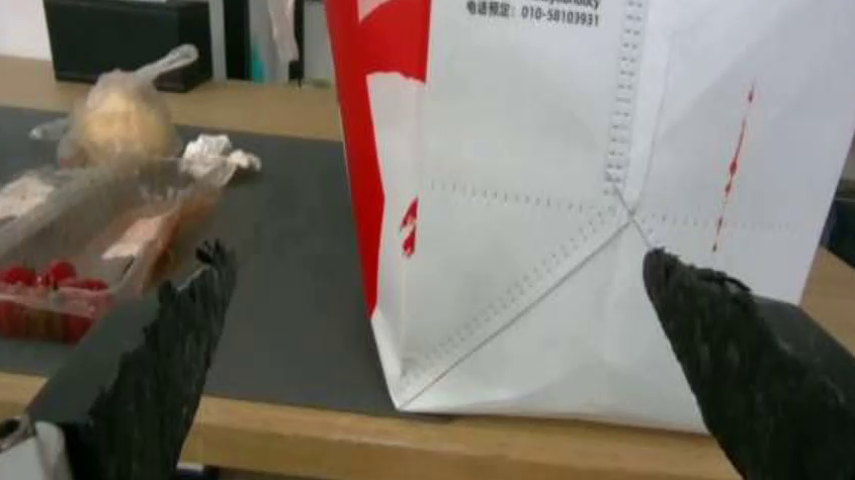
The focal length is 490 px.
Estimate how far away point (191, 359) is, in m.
0.097
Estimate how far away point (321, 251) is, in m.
0.401
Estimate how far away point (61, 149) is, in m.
0.468
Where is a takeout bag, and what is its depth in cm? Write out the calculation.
Position in the image: (602, 162)
Edges: (347, 166), (843, 166)
Size in pixels = 843 − 347 = 496 px
Real size ≈ 23.8 cm
Distance = focal length × real size ÷ size in pixels = 490 × 23.8 ÷ 496 = 23.5 cm
